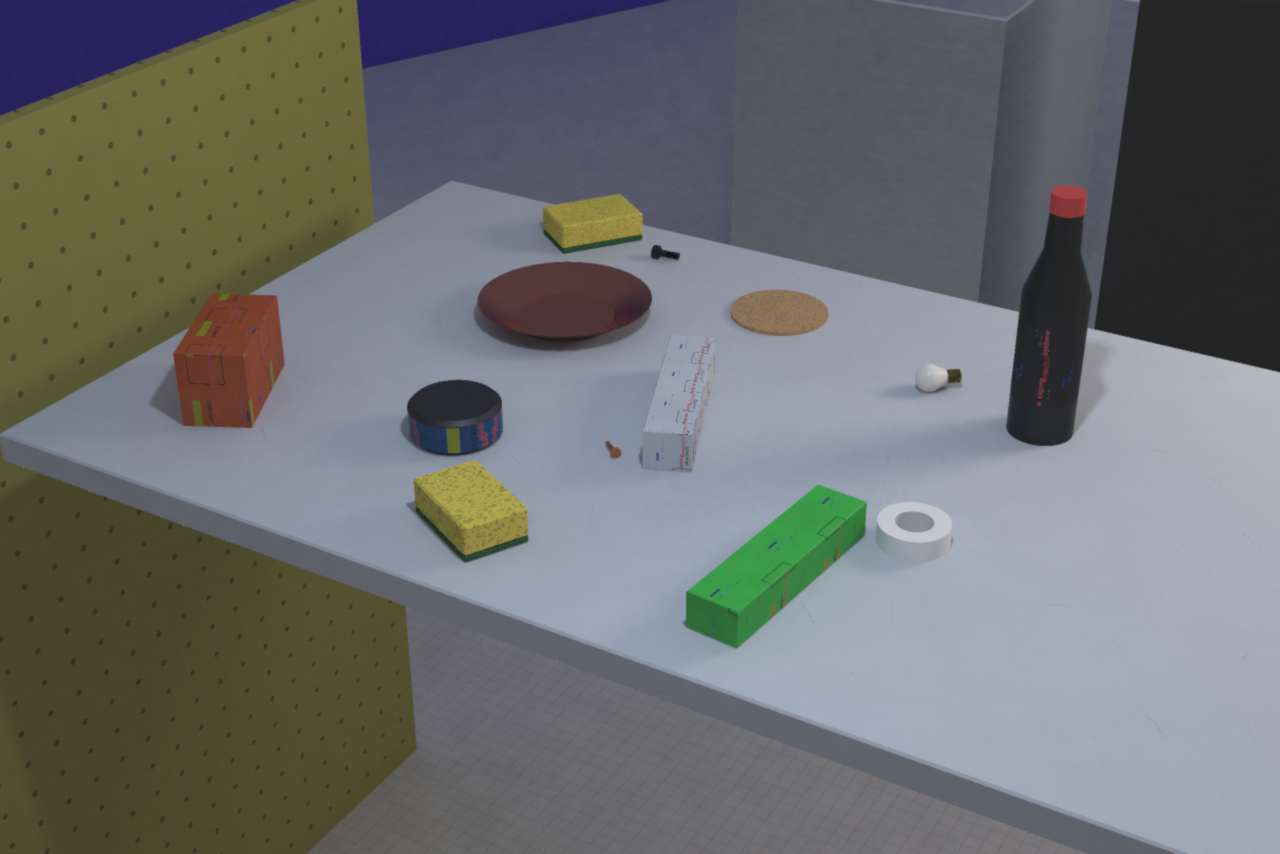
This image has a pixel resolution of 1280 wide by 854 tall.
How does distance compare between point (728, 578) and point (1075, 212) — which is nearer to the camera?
point (728, 578)

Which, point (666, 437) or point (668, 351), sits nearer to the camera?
point (666, 437)

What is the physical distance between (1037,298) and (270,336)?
0.703m

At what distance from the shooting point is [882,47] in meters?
3.013

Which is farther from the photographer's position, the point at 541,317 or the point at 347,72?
the point at 347,72

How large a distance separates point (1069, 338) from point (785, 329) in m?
0.334

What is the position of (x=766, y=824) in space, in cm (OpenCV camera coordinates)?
(17.9, 56.3, 254.5)

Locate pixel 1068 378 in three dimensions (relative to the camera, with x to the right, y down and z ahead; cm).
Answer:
(37.6, -4.3, 157.6)

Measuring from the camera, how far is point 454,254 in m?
1.968

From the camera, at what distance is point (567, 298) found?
186.2 cm

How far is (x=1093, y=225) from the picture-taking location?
438.6 centimetres

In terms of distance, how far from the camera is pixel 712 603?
1342 millimetres

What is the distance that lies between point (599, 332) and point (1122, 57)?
13.705 feet

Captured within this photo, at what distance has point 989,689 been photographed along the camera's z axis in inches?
51.34

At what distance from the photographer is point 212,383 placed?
1615mm

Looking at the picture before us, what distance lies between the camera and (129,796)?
212.8cm

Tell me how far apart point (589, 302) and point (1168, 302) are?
1837 mm
